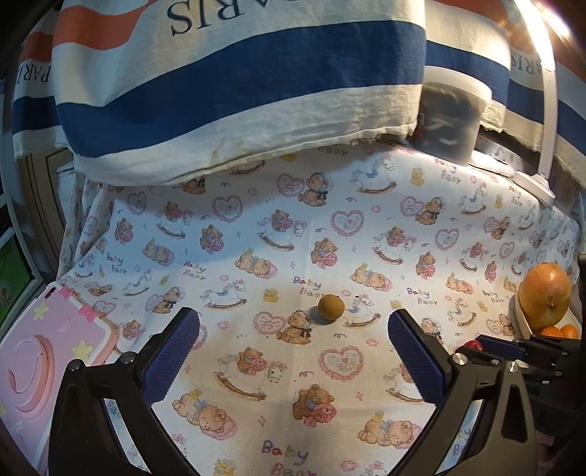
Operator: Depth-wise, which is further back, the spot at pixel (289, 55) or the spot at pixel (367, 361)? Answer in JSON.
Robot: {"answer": "spot at pixel (367, 361)"}
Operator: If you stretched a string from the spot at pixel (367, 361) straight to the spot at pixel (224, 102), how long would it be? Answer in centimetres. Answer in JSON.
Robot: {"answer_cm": 23.7}
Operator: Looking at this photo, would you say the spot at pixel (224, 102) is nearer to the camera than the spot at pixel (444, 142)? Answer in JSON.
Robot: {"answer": true}
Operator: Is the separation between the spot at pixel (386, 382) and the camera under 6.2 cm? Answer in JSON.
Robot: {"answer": false}
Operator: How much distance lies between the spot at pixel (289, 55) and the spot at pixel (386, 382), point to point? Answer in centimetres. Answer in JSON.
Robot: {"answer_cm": 26.5}
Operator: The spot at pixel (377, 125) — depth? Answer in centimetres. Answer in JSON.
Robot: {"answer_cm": 15.6}
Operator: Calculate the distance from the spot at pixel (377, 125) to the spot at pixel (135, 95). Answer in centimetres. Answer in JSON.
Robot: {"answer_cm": 21.1}
